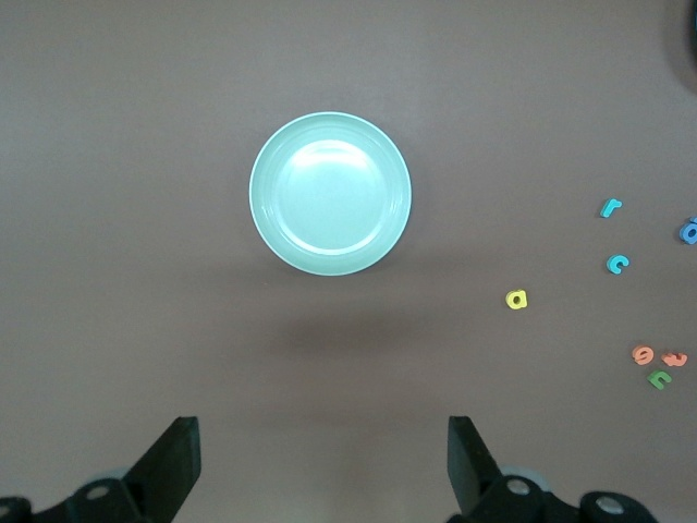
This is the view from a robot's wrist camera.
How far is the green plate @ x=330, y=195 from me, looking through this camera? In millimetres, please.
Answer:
About 530 millimetres.
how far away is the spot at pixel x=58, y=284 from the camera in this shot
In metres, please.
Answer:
About 0.556 metres.
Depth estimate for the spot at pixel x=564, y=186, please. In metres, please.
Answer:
About 0.538 metres.
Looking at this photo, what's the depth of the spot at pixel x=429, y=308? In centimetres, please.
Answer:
About 57.0 centimetres.
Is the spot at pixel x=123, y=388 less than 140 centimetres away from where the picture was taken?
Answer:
Yes.
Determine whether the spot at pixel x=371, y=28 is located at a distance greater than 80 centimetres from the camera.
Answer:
No.
